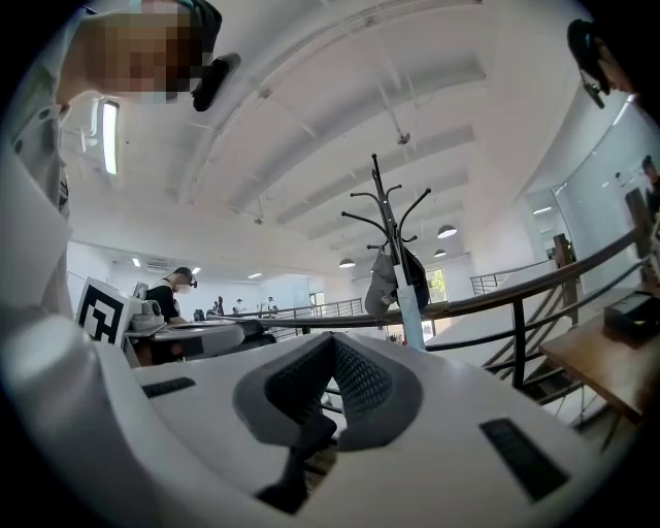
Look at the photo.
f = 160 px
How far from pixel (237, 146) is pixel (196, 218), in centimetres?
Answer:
about 242.2 cm
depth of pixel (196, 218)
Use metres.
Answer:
about 3.331 m
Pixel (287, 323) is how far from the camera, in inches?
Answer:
about 52.3 in
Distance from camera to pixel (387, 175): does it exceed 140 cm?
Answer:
yep
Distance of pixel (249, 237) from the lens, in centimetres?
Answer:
about 479.0 cm
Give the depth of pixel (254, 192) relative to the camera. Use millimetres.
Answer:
about 3305 mm
